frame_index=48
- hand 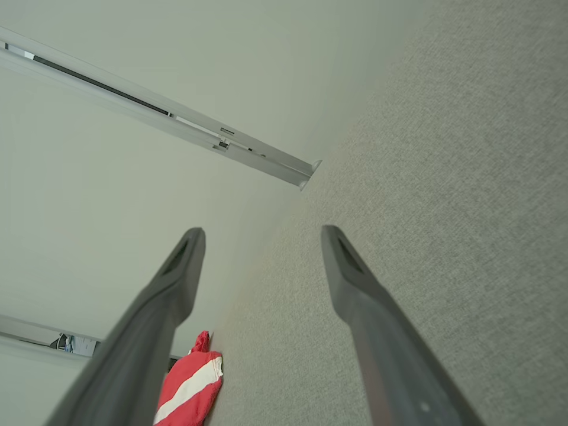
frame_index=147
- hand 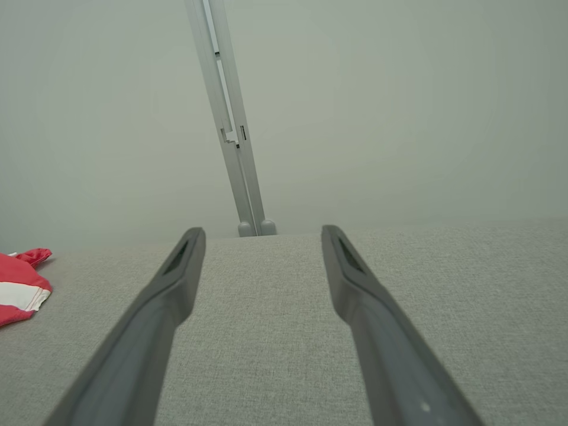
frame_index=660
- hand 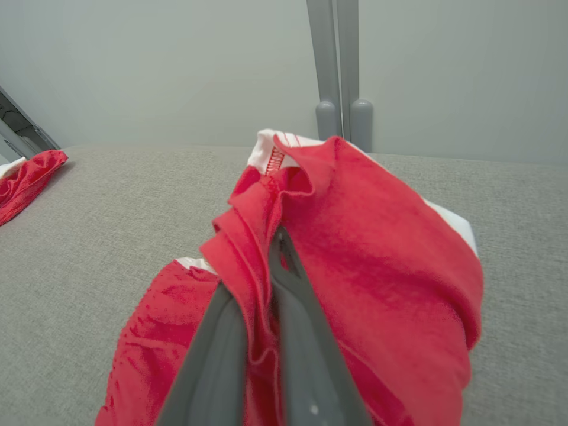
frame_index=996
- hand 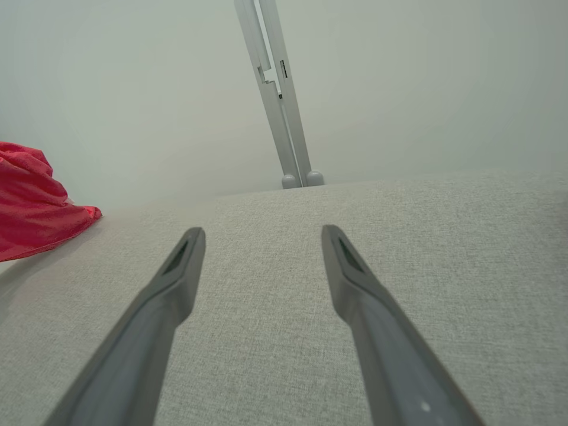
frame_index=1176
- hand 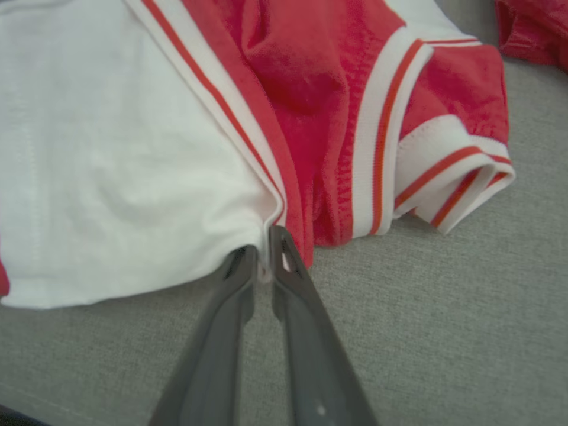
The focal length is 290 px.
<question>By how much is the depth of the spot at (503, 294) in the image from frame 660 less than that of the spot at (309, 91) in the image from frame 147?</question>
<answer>0.484 m</answer>
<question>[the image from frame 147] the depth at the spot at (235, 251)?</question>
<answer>0.439 m</answer>
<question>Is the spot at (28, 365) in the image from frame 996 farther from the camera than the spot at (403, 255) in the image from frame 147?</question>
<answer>no</answer>
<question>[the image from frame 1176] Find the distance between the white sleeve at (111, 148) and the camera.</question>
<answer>0.106 m</answer>
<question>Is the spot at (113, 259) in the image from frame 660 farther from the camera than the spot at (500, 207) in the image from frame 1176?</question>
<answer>yes</answer>
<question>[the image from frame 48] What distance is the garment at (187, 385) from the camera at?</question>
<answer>0.509 m</answer>
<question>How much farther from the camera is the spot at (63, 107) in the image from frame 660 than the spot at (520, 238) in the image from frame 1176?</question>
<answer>0.667 m</answer>
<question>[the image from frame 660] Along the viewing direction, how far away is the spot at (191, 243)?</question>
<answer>0.245 m</answer>
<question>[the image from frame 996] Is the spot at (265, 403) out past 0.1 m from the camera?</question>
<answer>yes</answer>
